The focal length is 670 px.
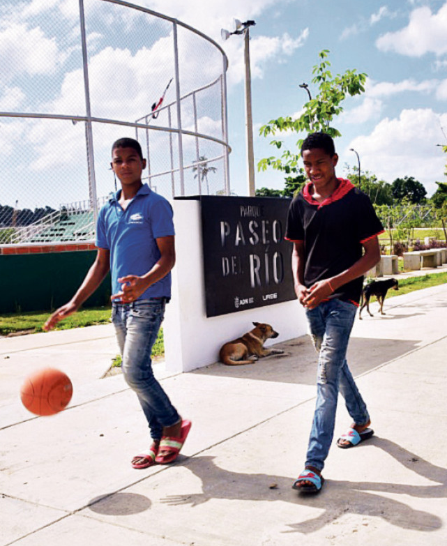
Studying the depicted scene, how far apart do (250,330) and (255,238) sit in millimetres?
1077

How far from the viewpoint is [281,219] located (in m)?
8.28

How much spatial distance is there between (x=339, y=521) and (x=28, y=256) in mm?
11134

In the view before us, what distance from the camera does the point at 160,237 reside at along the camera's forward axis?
12.5ft

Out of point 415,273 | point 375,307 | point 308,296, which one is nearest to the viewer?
point 308,296

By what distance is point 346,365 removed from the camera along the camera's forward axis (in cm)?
409

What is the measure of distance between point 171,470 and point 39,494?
0.78 metres

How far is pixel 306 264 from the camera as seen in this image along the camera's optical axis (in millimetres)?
3889

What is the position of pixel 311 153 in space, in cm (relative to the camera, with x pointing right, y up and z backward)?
(49, 66, -370)

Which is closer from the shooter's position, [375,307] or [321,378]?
[321,378]

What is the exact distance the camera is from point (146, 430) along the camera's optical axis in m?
4.83

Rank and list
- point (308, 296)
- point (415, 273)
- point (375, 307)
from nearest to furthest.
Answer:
point (308, 296) → point (375, 307) → point (415, 273)

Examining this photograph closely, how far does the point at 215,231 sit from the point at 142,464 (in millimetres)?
3570

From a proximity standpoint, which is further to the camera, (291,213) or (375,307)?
(375,307)

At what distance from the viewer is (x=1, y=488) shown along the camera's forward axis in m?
3.80

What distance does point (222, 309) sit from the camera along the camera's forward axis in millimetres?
7285

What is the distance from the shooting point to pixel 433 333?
28.3 feet

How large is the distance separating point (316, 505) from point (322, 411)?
20.1 inches

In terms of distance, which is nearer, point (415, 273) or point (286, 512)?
point (286, 512)

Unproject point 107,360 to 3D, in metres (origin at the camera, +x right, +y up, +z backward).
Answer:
(-1.39, -1.05, -7.97)

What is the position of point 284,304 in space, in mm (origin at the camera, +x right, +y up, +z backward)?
(773, -400, -8476)

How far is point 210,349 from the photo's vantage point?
23.6 ft

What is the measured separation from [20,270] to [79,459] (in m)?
9.58
